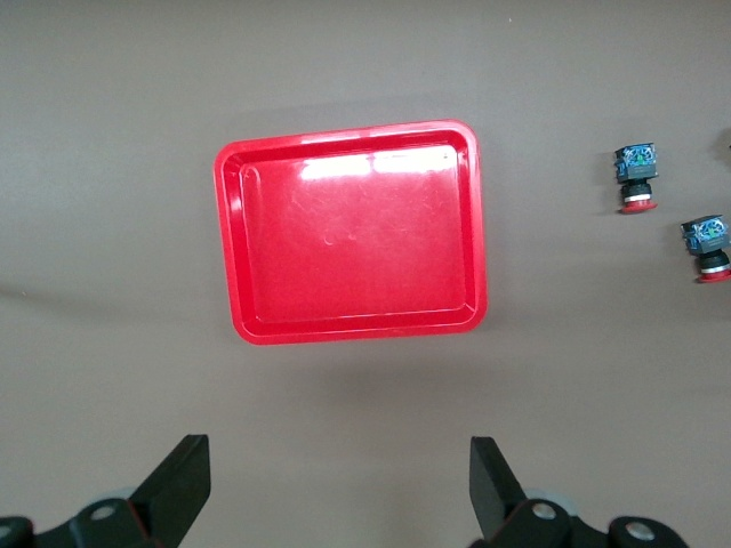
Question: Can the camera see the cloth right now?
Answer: No.

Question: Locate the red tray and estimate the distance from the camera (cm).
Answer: [354, 331], 58.0 cm

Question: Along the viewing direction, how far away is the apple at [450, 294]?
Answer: I can't find the apple in this picture.

